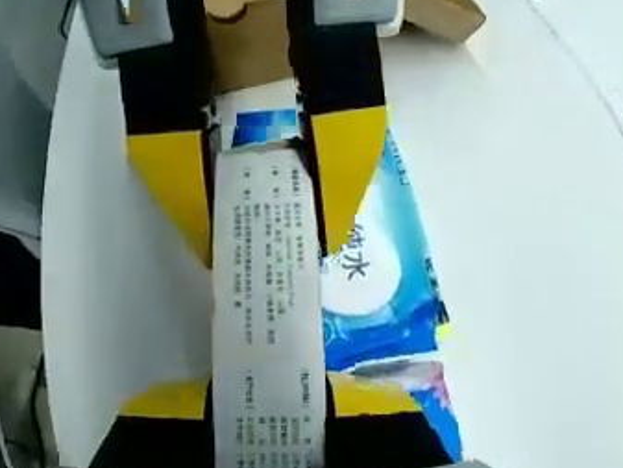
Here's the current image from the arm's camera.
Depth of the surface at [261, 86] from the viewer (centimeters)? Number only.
32.0
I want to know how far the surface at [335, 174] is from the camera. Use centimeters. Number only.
10.5
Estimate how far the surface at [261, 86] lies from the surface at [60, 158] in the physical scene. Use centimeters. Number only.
20.1
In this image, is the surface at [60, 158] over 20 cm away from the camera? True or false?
true
